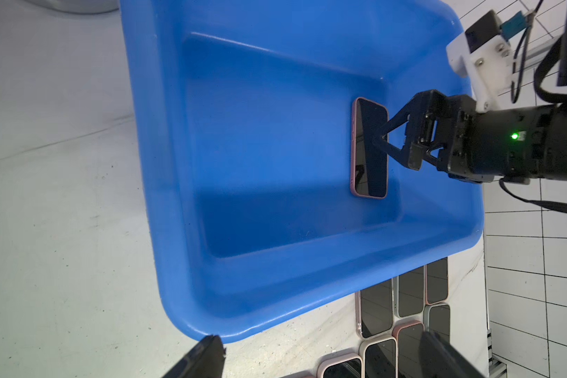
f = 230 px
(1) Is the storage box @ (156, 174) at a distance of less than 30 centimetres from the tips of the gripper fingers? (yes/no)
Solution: Yes
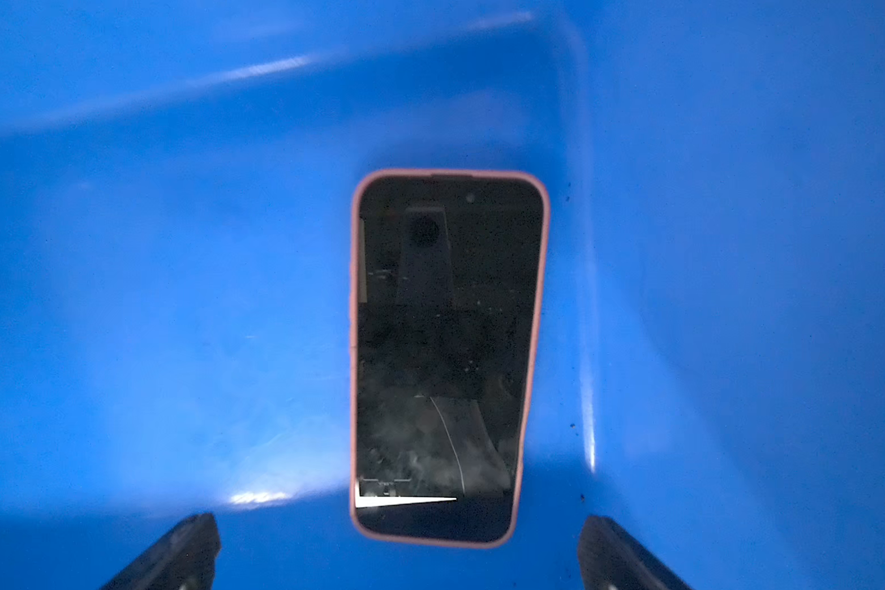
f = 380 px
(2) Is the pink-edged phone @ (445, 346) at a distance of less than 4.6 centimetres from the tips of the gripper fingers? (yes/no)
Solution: No
